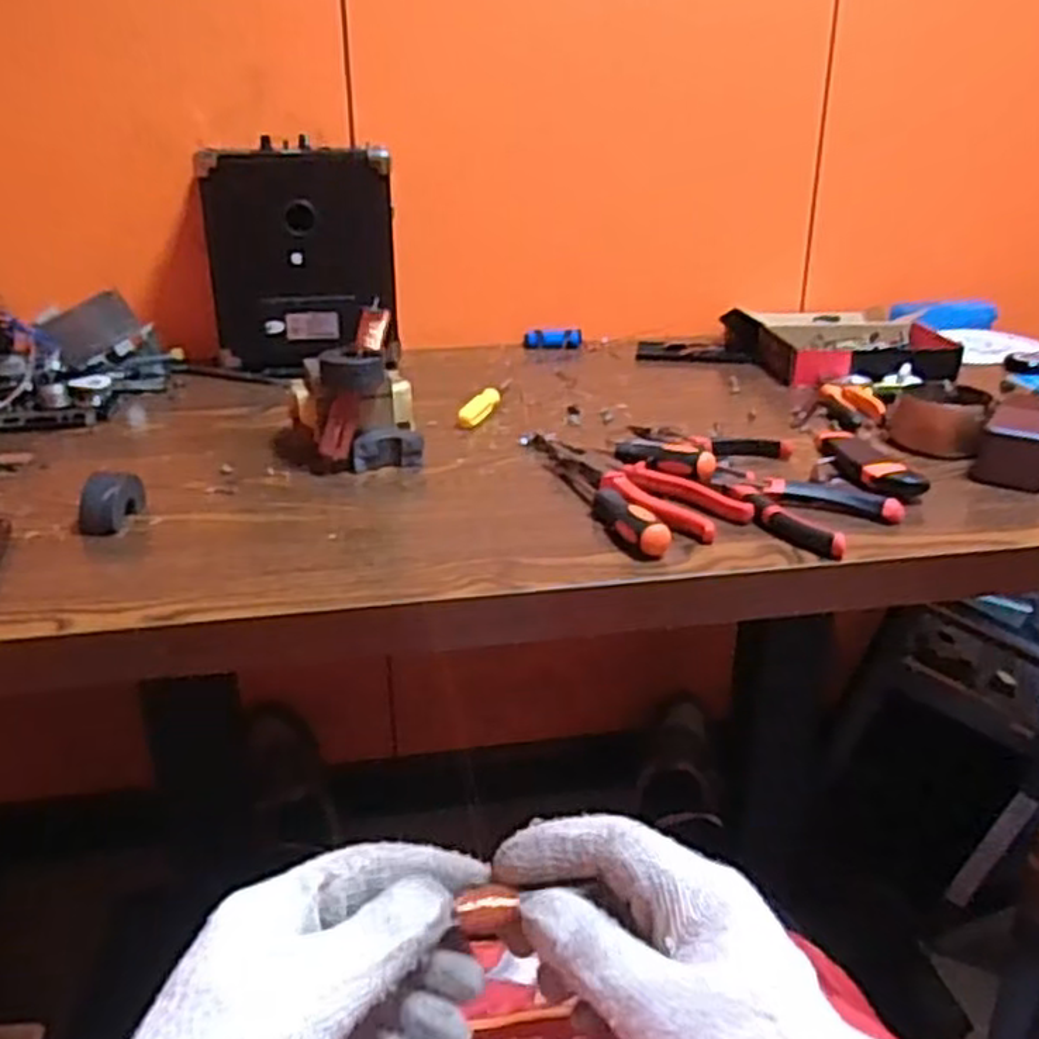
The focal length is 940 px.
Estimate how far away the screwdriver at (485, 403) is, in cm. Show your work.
Opposite edges: (457, 427), (509, 383)
Real size parallel to the image plane ~ 7.1 cm
Size in pixels = sqrt((509 - 457)**2 + (427 - 383)**2) = 68 px
Distance from the camera = focal length * real size / size in pixels = 940 * 7.1 / 68 = 98.1 cm
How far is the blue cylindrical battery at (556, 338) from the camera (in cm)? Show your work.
Opposite edges: (523, 339), (582, 339)
Real size parallel to the image plane ~ 7.8 cm
Size in pixels = 582 - 523 = 59 px
Distance from the camera = focal length * real size / size in pixels = 940 * 7.8 / 59 = 124.3 cm
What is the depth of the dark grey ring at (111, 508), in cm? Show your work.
Opposite edges: (78, 504), (146, 504)
Real size parallel to the image plane ~ 5.2 cm
Size in pixels = 146 - 78 = 68 px
Distance from the camera = focal length * real size / size in pixels = 940 * 5.2 / 68 = 71.9 cm
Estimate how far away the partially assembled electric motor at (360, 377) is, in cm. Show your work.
Opposite edges: (375, 300), (375, 470)
Real size parallel to the image plane ~ 14.8 cm
Size in pixels = 470 - 300 = 170 px
Distance from the camera = focal length * real size / size in pixels = 940 * 14.8 / 170 = 81.8 cm
